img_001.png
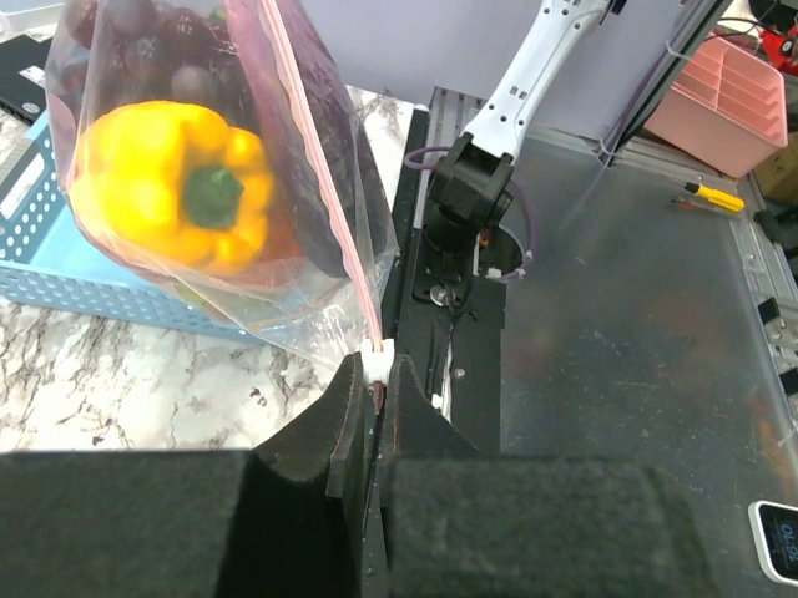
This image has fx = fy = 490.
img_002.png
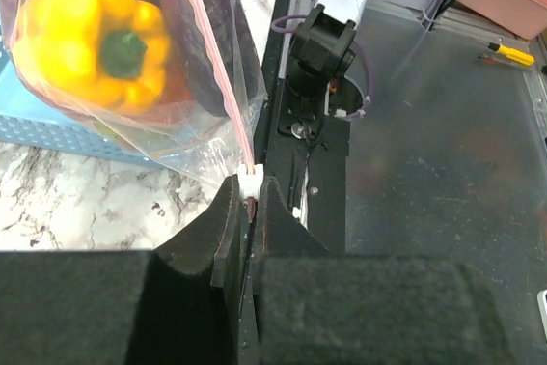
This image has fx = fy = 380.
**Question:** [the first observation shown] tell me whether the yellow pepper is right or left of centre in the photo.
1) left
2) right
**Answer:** 1

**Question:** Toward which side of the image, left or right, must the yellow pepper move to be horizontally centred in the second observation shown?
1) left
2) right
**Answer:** 2

